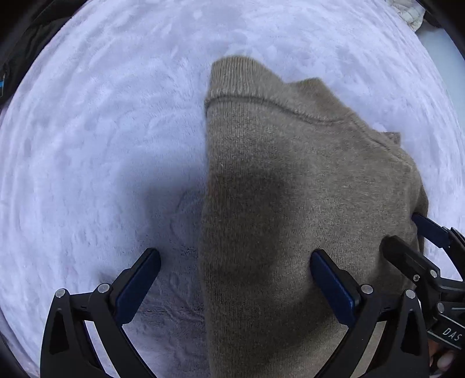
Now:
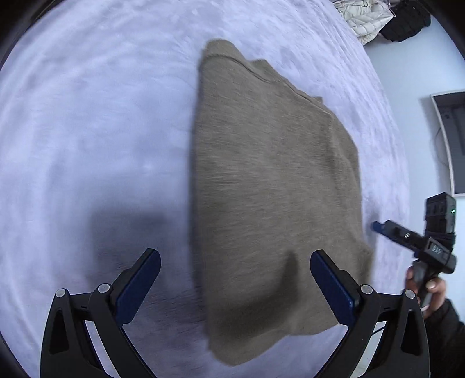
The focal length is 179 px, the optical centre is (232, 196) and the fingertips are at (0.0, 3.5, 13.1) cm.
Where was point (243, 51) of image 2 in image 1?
[279, 66]
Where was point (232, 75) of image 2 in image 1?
[253, 130]
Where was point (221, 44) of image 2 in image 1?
[235, 70]
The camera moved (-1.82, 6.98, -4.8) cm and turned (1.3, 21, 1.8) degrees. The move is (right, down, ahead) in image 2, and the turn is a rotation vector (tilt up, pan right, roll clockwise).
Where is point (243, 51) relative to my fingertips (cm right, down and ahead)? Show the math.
Match in image 1: (279, 66)
Lens distortion: too large to triangulate
Estimated depth ~ 14.4 cm
Right of the camera ~ 1.1 cm
Down from the camera ~ -15.4 cm
From the fingertips = (right, down, depth) - fingertips = (1.1, -15.4, 14.4) - (0.0, 3.5, 13.1) = (1.1, -18.9, 1.3) cm
If I closed now, would that point be between the fingertips? no
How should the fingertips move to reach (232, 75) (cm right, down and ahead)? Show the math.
Match in image 1: (253, 130)
Lens distortion: too large to triangulate
Estimated depth ~ 12.7 cm
Right of the camera ~ -0.1 cm
Down from the camera ~ -10.2 cm
From the fingertips = (right, down, depth) - fingertips = (-0.1, -10.2, 12.7) - (0.0, 3.5, 13.1) = (-0.1, -13.7, -0.4) cm
If I closed now, would that point be between the fingertips? no
